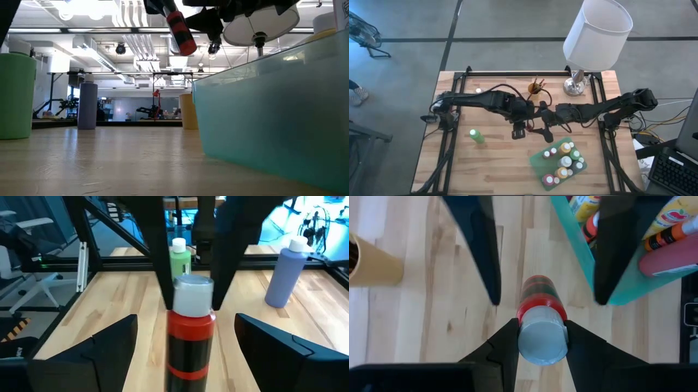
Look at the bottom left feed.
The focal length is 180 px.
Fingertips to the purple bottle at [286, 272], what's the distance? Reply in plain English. The gap between the jaw tips and the purple bottle at [286, 272] is about 13.8in.
